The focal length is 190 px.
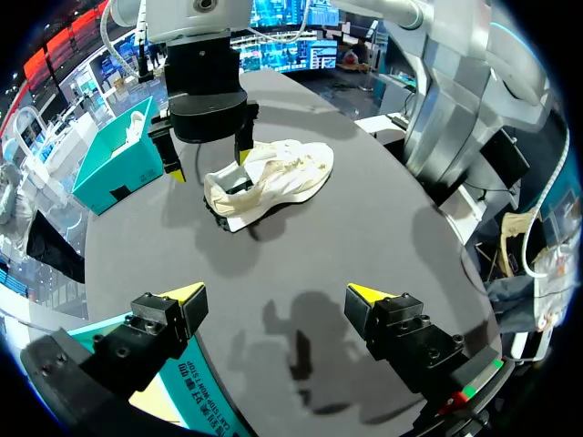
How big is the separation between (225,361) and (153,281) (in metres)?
0.22

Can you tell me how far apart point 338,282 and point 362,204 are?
17.8cm

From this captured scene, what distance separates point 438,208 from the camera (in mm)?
382

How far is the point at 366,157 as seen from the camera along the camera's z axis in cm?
46.5

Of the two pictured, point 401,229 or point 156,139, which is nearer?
point 156,139

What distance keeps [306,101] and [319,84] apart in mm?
2345

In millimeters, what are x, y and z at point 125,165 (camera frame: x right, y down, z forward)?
(-424, -140, 364)

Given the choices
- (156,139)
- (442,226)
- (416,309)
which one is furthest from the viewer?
(442,226)

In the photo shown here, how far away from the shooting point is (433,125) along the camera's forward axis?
0.48m

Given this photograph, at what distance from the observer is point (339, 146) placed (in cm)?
48.6

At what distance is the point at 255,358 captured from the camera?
258mm

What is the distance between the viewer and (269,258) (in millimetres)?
346

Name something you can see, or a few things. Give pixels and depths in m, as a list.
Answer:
- shoe [283, 174]: 0.339 m

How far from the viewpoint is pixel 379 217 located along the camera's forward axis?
378mm

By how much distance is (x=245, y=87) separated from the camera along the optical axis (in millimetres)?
716

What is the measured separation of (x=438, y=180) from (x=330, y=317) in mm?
762

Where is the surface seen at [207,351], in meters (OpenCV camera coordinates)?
(-0.138, 0.237, 0.260)

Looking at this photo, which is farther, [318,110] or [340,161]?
[318,110]
